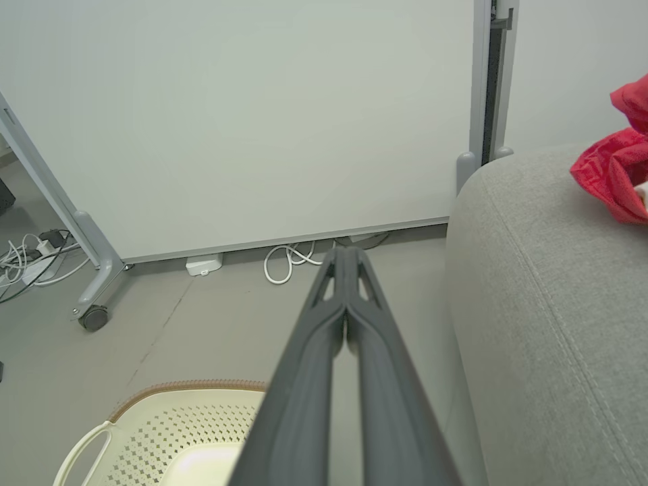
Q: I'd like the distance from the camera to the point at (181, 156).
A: Relative to the camera, the point at (181, 156) sits at a depth of 29.7 inches.
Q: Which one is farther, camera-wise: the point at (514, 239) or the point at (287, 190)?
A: Given the point at (514, 239) and the point at (287, 190), the farther one from the lens is the point at (287, 190).
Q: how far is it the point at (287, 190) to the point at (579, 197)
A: The segment joining the point at (287, 190) and the point at (579, 197) has a length of 23.5 inches.
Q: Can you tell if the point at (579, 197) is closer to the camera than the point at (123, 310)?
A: yes
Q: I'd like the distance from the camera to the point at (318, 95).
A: The camera depth at the point at (318, 95) is 25.7 inches.
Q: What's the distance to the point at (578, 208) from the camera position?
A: The point at (578, 208) has a depth from the camera of 11.4 inches.
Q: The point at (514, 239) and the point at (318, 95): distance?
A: The direct distance between the point at (514, 239) and the point at (318, 95) works out to 19.3 inches.
